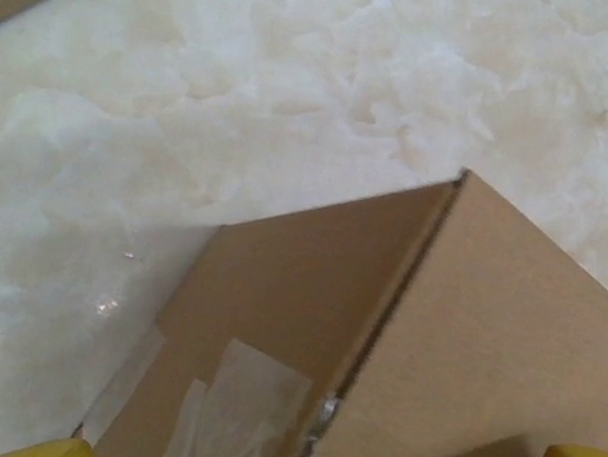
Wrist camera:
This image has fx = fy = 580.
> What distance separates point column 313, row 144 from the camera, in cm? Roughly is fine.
Roughly 26 centimeters.
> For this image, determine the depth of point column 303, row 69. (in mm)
Roughly 263 millimeters.
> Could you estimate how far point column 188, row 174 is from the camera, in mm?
Roughly 240 millimeters.
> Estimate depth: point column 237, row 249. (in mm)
Roughly 194 millimeters.
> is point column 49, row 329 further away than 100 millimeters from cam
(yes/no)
Yes.
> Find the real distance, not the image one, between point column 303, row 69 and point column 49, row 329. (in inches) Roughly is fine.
Roughly 6 inches.
